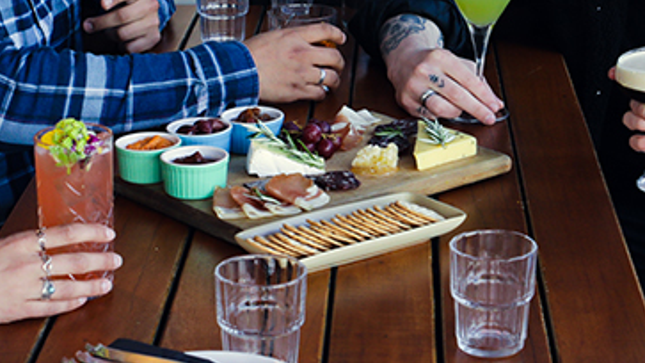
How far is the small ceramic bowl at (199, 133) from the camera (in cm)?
190.0
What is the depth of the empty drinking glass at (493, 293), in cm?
141.1
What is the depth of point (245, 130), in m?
1.957
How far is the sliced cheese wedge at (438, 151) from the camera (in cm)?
188.1
